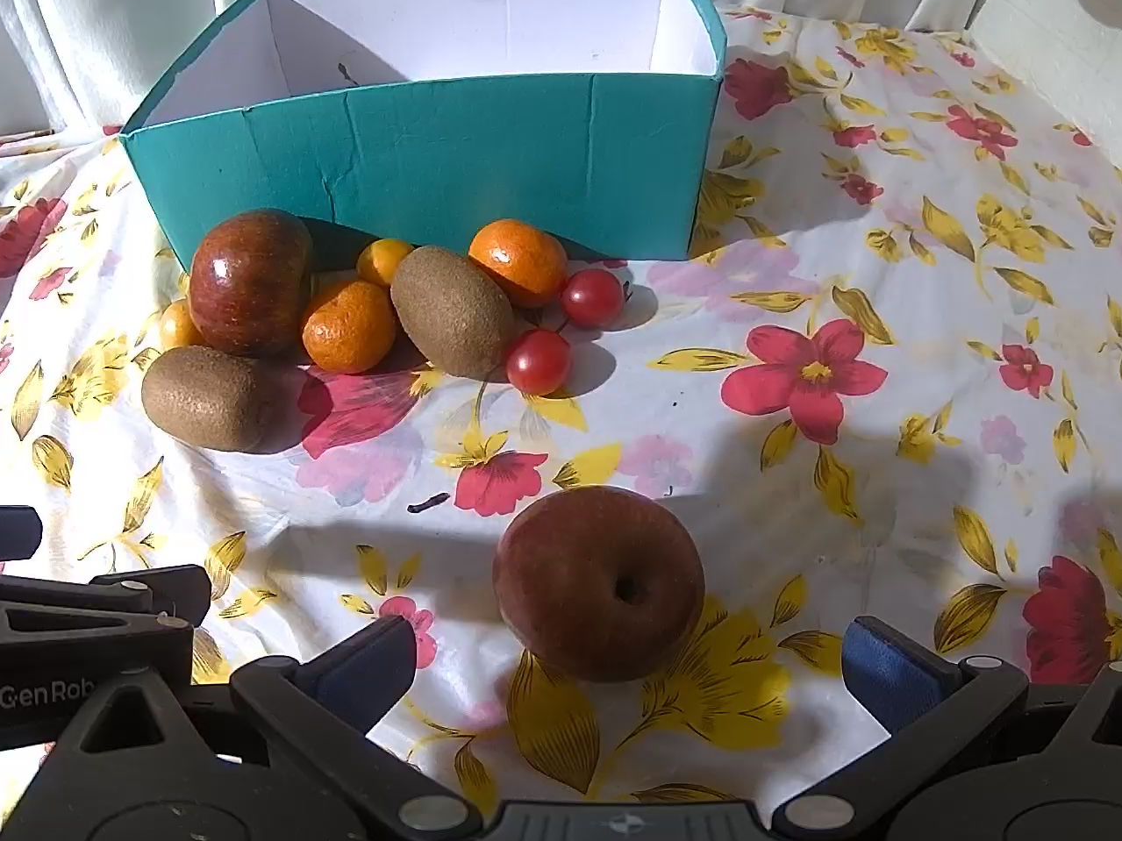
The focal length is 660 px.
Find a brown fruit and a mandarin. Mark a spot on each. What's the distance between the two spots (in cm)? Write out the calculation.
Brown fruit: pixel (596, 572), depth: about 19.6 cm
Mandarin: pixel (527, 260), depth: about 27.4 cm
Difference across the image: about 12.6 cm
Depth difference = 27.4 - 19.6 = 7.8 cm
Distance = sqrt(difference across the image^2 + depth difference^2) = sqrt(12.6^2 + 7.8^2) = 14.8 cm
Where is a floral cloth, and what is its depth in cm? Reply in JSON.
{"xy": [932, 382], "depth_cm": 30.8}
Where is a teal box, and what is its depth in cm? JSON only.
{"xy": [434, 93], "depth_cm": 22.9}
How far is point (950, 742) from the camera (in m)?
0.07
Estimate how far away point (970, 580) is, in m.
0.26
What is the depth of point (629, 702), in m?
0.23
